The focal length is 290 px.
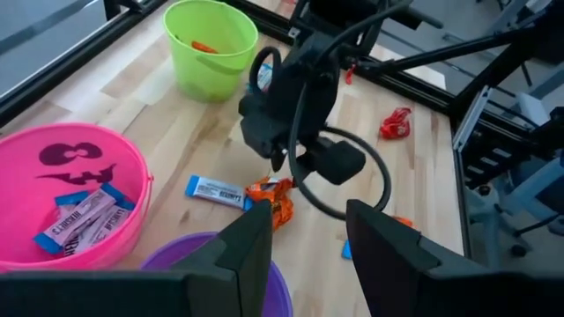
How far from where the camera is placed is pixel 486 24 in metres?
3.50

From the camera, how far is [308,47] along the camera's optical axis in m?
0.23

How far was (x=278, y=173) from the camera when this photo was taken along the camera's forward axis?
0.47 m

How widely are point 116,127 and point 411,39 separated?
3.05m

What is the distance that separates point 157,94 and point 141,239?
0.830 feet

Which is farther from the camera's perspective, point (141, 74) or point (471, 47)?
point (471, 47)

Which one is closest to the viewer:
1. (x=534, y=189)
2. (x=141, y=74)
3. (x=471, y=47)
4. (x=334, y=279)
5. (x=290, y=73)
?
(x=290, y=73)

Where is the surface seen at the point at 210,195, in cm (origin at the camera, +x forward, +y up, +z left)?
(40.7, -4.8, 10.6)

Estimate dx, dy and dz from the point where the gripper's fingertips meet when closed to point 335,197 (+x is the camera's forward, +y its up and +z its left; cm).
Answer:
(36.7, -4.2, -7.5)

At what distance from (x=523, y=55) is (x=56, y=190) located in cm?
81.4

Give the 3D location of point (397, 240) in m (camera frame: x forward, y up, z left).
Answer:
(0.071, -0.020, -0.028)

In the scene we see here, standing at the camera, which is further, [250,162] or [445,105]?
[445,105]

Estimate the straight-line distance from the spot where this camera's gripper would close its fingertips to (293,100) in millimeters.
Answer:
168

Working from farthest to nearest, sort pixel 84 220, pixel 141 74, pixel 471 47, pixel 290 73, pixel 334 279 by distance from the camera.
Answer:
pixel 471 47 > pixel 141 74 > pixel 334 279 > pixel 84 220 > pixel 290 73

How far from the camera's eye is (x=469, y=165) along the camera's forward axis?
787 millimetres

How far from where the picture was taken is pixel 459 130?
0.65 m

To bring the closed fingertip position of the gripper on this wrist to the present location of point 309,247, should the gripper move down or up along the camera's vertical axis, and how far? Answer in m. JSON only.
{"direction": "down", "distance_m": 0.107}

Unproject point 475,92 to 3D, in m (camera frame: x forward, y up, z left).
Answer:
(0.644, 0.155, -0.435)

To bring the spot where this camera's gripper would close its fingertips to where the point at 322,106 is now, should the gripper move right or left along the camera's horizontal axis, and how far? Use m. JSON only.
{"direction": "right", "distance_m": 0.024}

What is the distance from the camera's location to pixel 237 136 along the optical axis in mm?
488

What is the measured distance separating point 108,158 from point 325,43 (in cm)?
27.3

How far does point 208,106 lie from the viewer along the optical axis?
1.653 ft

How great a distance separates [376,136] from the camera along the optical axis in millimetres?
589

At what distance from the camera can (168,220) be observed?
1.244 ft

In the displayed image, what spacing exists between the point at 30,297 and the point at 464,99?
793 mm

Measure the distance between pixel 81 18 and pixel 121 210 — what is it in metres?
1.94

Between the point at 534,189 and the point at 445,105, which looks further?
the point at 534,189
